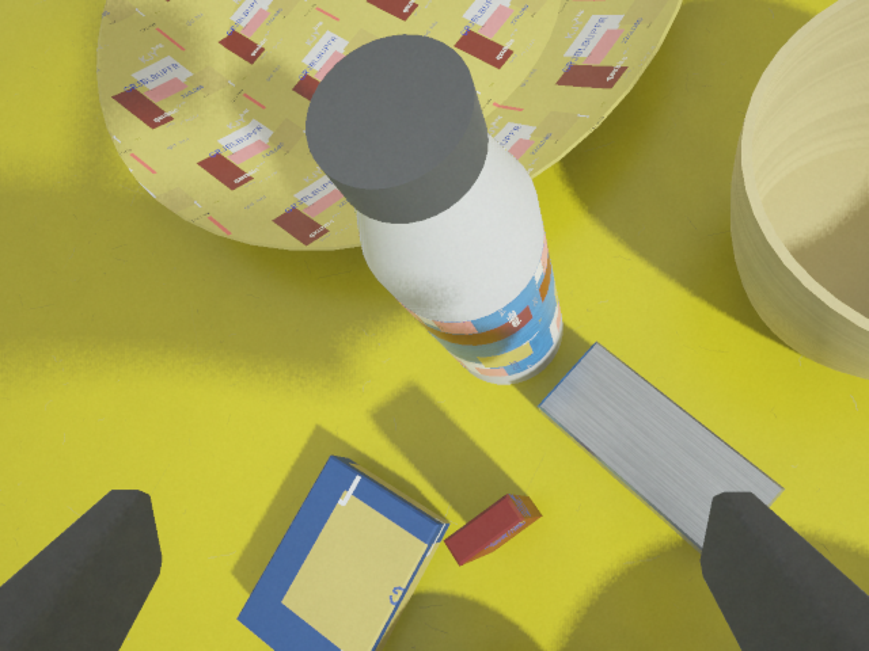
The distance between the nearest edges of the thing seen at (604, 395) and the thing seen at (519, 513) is 2.4 centimeters.
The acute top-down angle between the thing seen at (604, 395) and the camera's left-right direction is 44°.
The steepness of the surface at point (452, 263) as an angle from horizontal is 73°.
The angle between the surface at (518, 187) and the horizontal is 73°.
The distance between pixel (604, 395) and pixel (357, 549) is 9.6 centimeters.
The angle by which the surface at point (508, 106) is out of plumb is 64°.
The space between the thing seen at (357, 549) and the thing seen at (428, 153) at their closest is 5.0 centimeters.
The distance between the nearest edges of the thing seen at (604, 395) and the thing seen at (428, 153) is 1.0 centimeters.
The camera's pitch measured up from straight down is 22°.
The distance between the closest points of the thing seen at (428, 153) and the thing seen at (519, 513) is 4.0 centimeters.
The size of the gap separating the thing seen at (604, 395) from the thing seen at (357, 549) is 5.0 centimeters.
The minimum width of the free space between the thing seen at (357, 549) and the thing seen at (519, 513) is 1.1 centimeters.
